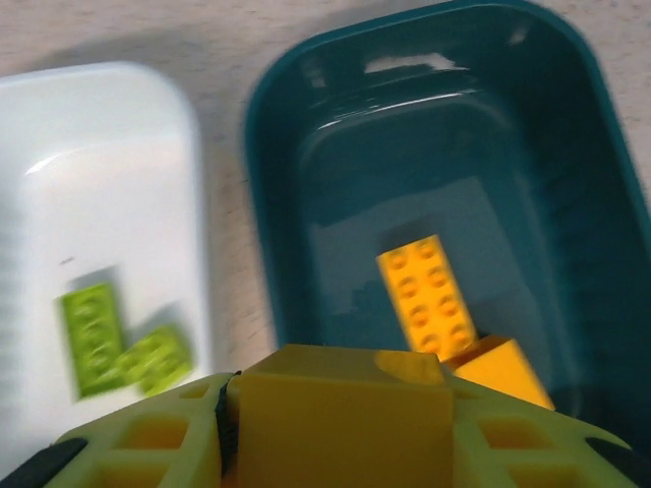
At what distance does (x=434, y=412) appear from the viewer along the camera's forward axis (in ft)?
0.185

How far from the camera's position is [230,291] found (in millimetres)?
244

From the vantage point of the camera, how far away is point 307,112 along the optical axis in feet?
0.751

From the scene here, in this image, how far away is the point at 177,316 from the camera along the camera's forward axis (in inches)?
9.55

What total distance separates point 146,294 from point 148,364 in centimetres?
4.5

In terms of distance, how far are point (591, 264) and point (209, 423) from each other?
20.1cm

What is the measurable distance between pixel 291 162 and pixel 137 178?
103 mm

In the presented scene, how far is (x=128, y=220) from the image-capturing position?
25.4cm

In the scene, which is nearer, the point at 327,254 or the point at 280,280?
the point at 280,280

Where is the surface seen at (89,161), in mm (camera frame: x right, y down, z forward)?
(-157, -57, 260)

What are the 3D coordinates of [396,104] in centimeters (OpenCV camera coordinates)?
(4.2, -8.8, 24.2)

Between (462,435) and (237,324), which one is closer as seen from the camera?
(462,435)

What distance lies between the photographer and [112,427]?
0.213 ft

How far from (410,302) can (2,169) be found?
260 mm

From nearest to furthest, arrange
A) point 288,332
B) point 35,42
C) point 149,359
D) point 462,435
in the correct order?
1. point 462,435
2. point 288,332
3. point 149,359
4. point 35,42

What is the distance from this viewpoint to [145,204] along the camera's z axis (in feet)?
0.833

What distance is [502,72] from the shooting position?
0.217 meters
